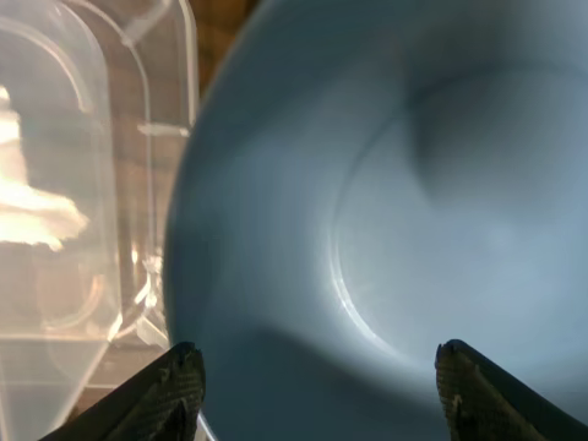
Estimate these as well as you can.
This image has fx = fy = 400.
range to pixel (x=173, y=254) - 0.111 meters
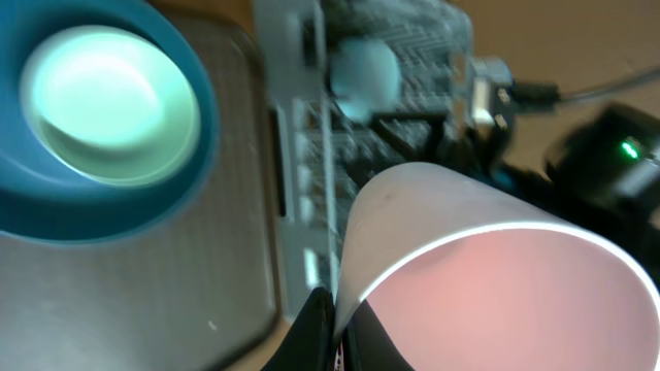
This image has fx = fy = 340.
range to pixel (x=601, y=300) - 0.106 meters
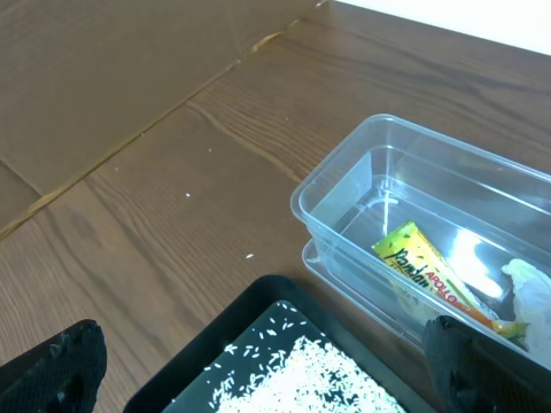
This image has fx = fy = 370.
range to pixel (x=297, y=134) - 0.503 meters
